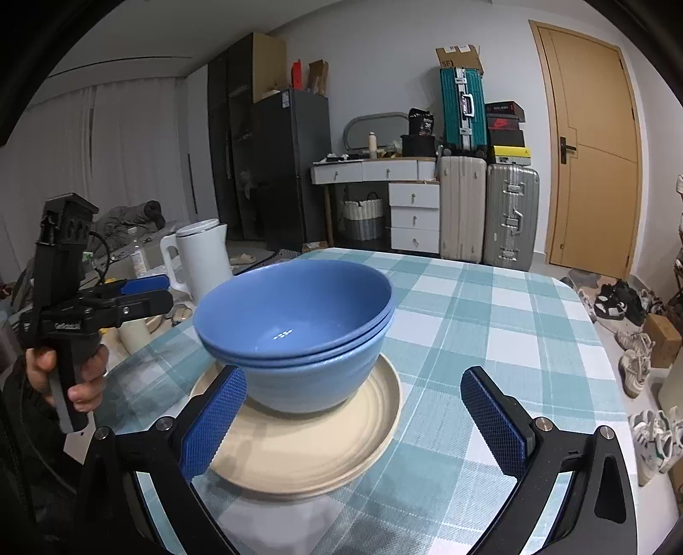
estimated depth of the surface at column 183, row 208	308 centimeters
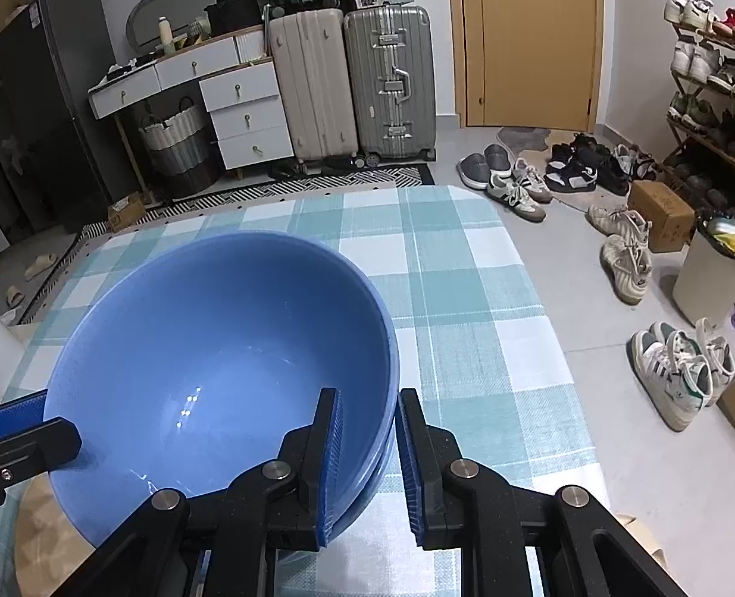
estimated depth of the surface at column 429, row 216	50 centimeters
